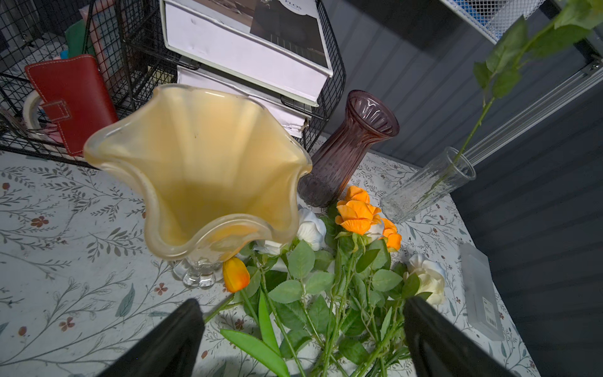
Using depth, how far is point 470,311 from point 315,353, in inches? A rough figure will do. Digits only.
16
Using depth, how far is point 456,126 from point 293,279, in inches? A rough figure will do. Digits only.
26
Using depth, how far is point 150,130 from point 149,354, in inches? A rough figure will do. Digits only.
5
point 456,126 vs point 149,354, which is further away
point 456,126
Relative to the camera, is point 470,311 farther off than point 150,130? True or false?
True.
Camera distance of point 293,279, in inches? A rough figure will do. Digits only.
13
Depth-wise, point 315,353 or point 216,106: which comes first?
point 216,106
